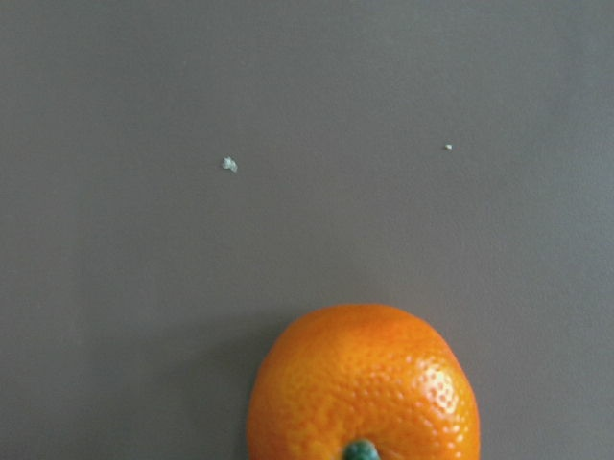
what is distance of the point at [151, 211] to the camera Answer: Approx. 18 cm.
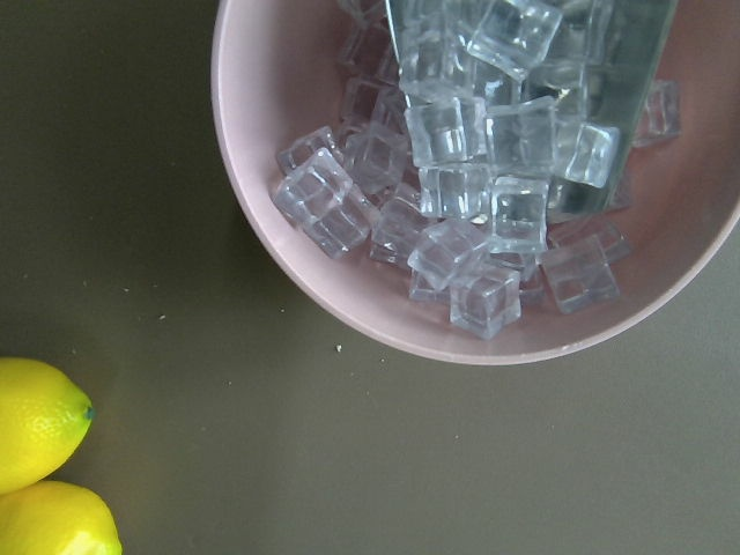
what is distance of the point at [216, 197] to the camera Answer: Approx. 29 cm.
